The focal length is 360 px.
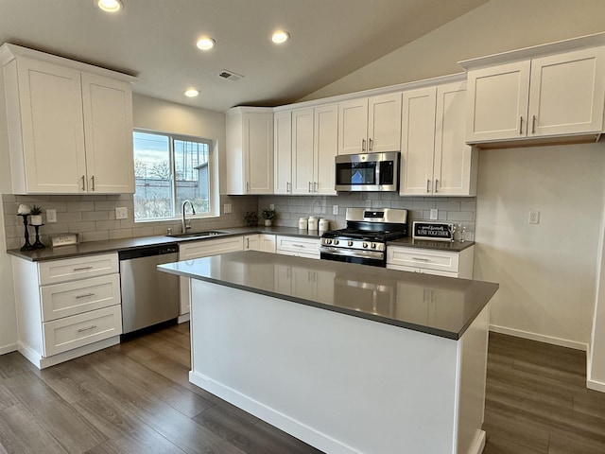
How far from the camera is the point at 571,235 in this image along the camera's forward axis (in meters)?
3.10

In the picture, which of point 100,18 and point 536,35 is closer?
point 100,18

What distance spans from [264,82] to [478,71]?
223 cm

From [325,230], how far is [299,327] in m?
2.64

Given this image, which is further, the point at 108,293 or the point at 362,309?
the point at 108,293

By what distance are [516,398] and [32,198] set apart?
4.09 m

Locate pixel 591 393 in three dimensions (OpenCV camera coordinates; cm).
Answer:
(198, 114, 244)

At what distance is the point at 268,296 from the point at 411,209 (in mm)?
2486

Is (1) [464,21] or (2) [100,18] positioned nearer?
(2) [100,18]

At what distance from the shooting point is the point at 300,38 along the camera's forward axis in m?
3.28

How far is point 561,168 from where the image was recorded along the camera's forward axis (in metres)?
3.10

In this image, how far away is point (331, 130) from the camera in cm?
410

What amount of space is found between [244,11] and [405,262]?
2535 mm

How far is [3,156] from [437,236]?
3947 millimetres

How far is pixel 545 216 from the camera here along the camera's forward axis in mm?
3199

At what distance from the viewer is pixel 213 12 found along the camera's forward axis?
2717 millimetres

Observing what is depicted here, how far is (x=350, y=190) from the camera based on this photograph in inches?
156

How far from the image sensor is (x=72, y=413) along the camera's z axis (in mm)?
2221

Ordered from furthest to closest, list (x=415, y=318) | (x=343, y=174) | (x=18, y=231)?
(x=343, y=174)
(x=18, y=231)
(x=415, y=318)

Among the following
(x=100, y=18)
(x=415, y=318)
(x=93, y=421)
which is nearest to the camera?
(x=415, y=318)

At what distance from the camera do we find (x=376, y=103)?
3.72 meters

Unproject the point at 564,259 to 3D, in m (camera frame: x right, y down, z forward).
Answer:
(2.32, 0.29, 3.15)

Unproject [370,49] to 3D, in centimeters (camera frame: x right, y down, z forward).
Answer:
(72, -188, 377)
